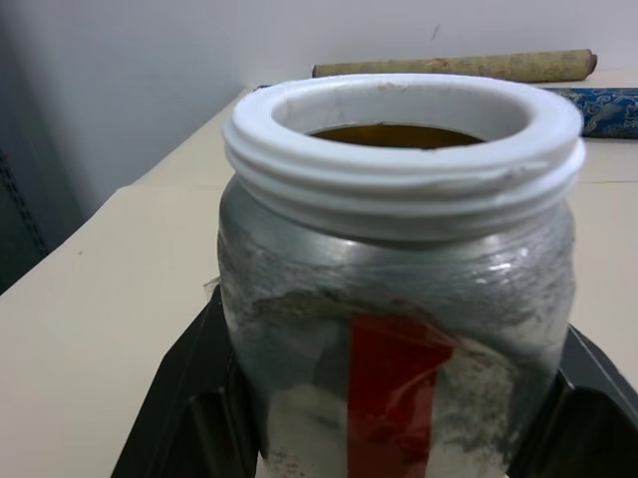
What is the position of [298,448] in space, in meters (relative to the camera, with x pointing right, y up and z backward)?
(-0.003, -0.033, -0.061)

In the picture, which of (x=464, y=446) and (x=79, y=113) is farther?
(x=79, y=113)

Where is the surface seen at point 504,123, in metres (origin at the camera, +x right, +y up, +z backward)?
(0.030, 0.018, -0.061)

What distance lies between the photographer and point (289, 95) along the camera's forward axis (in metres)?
0.062

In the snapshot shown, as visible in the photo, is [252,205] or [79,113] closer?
[252,205]

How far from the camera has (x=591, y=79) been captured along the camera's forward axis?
539mm

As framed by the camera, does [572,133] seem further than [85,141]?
No

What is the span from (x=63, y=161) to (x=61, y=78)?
16.5 centimetres

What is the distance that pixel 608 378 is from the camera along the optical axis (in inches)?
2.39

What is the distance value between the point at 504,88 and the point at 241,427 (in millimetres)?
70

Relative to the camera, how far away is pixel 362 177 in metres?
0.054

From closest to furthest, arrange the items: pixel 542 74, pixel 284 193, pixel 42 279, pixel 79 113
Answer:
pixel 284 193 → pixel 42 279 → pixel 542 74 → pixel 79 113

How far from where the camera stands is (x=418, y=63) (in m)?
0.550

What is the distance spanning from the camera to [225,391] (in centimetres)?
5.8

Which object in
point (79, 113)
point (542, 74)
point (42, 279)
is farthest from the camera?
point (79, 113)

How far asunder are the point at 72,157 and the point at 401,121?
2.979 ft

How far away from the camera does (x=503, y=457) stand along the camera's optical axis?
63mm

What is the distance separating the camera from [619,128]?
326 millimetres

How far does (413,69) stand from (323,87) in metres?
0.543

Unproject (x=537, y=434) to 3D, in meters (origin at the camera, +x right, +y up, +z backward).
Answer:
(0.036, -0.032, -0.062)

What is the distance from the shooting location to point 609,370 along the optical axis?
0.204 feet

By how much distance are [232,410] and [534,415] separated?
48 mm
